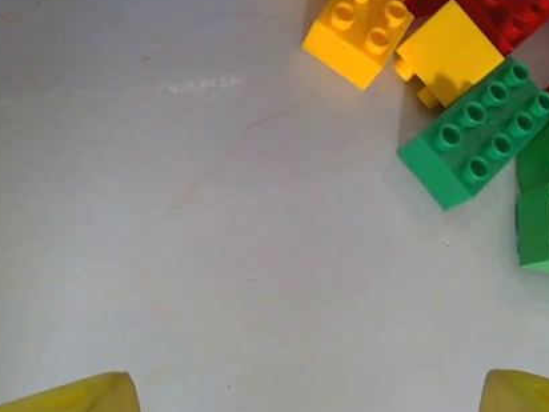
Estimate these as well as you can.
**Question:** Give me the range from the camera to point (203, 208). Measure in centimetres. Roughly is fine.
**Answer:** 19cm

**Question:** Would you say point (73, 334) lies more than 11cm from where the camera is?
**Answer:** Yes

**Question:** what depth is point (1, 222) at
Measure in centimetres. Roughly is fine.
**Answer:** 17cm

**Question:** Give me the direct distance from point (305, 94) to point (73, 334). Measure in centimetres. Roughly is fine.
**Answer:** 12cm

